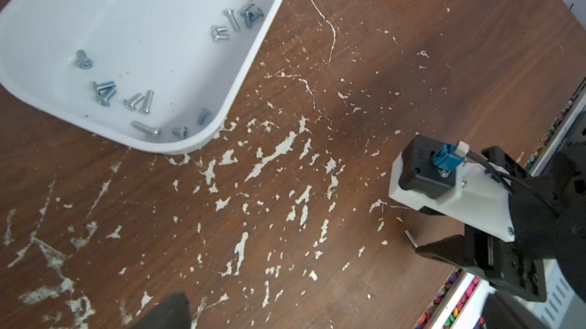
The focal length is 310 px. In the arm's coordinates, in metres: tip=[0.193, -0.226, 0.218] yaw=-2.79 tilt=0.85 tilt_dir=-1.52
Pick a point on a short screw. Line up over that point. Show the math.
Short screw: pixel (104, 99)
Going straight down, the gripper lands at: (261, 269)
Error right in the picture ≈ -0.147 m
Error up in the picture ≈ 0.134 m
Picture right, in the arm's axes = (cos(yaw), sin(yaw)) = (cos(-2.79), sin(-2.79)) = (-0.939, -0.344)
Picture up, in the arm's axes = (-sin(yaw), cos(yaw)) = (0.344, -0.939)
Move = error right × picture right + error up × picture up = -0.147 × (-0.939, -0.344) + 0.134 × (0.344, -0.939) = (0.184, -0.075) m
Goal = tip + move = (0.193, -0.226) + (0.184, -0.075) = (0.377, -0.301) m
Length of the move = √(0.184² + (-0.075)²) = 0.199 m
Lined up to begin with (within 0.02 m)? 0.199 ≥ 0.02, so no
